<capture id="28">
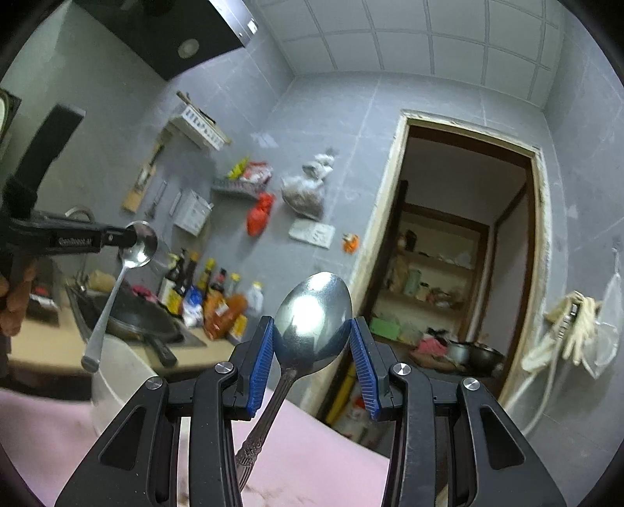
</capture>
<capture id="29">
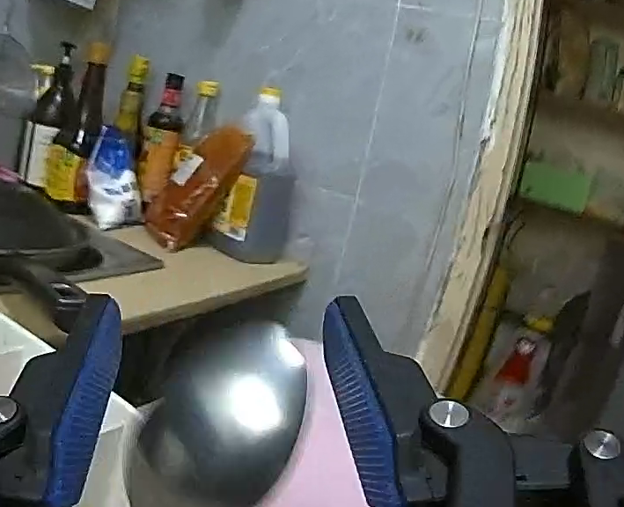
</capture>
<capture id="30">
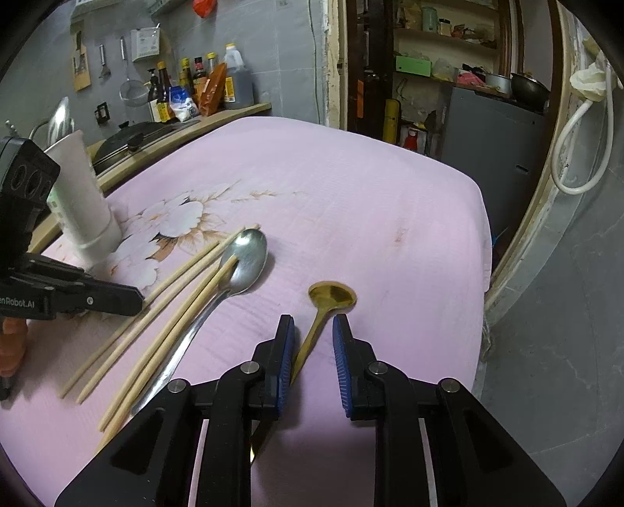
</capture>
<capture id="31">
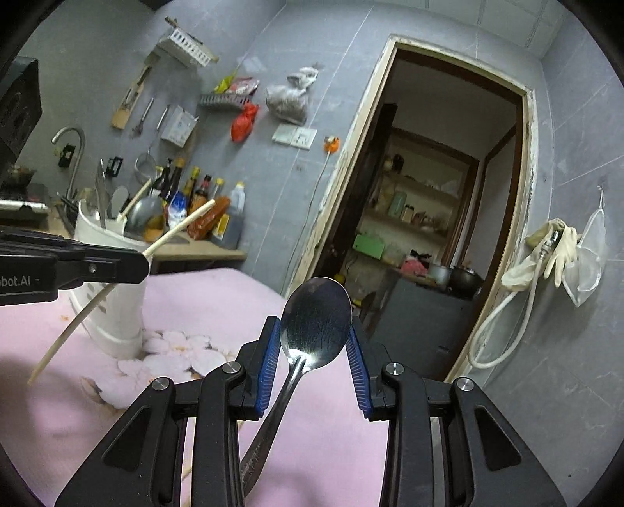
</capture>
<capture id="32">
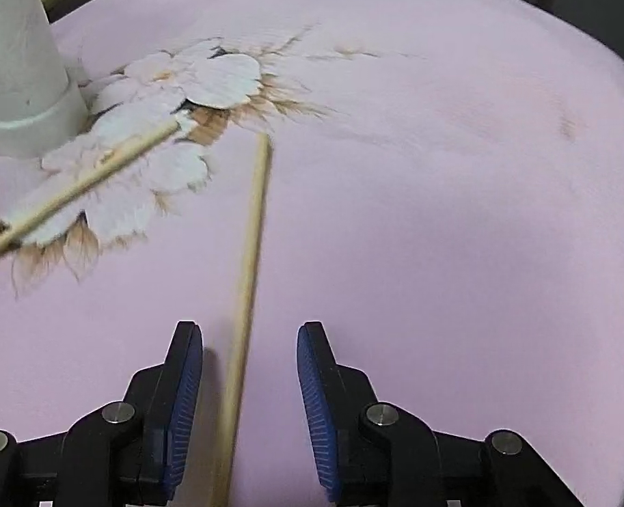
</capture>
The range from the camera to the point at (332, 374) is 9.9cm.
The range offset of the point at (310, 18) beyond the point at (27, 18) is 11.4cm.
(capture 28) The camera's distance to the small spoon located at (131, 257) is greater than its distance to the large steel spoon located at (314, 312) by 7.9cm.
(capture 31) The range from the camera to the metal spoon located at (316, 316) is 11.0cm.
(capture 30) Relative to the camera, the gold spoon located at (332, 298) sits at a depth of 13.5cm.
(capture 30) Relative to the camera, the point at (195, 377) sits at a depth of 10.5cm.
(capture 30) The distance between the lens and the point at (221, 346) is 11.8cm.
